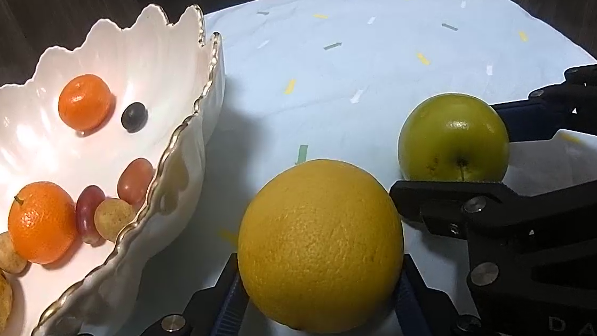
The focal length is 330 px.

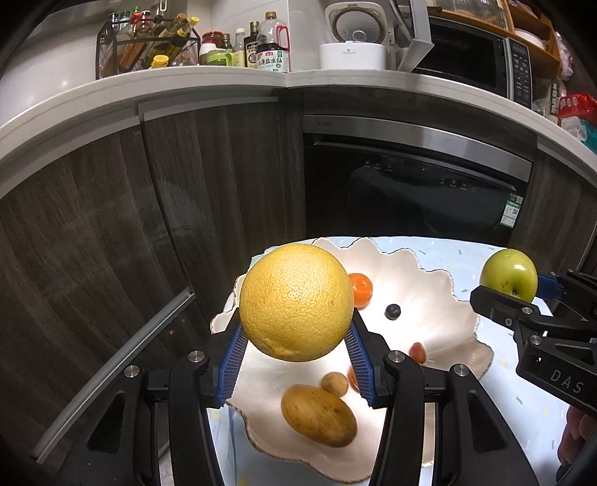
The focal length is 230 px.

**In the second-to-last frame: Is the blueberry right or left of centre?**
left

